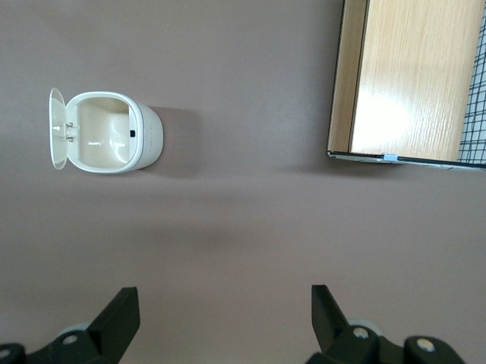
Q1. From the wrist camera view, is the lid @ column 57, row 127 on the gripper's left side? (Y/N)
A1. Y

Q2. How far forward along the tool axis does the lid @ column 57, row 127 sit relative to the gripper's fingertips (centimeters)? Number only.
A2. 29.9

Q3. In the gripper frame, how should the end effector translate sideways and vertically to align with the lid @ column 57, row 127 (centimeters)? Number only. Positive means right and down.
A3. -27.9, -9.9

